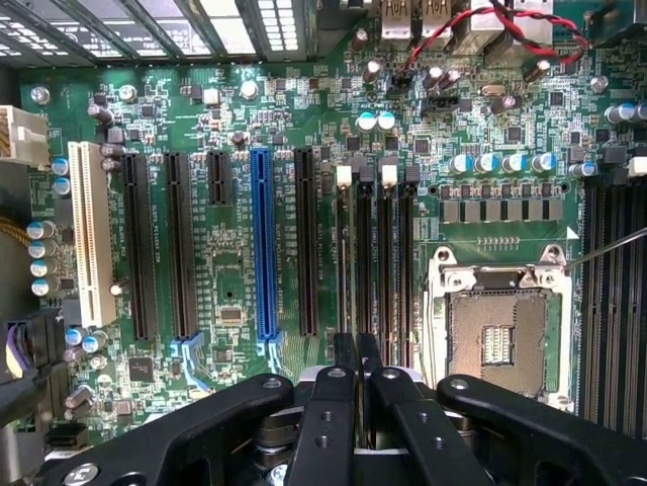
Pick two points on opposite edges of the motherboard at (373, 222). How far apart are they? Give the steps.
Real size ≈ 27.0 cm
Edge pixels: (31, 245), (584, 208)
Apparent size = √((584 - 31)² + (245 - 208)²) = 554 px
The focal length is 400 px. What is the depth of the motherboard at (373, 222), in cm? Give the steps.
Depth = focal length · real size / apparent size = 400 · 27.0 / 554 = 19.5 cm
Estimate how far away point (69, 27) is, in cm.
15.4
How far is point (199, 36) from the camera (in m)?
0.165
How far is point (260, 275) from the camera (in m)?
0.191
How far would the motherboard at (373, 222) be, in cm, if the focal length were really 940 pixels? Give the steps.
Depth = focal length · real size / apparent size = 940 · 27.0 / 554 = 45.8 cm
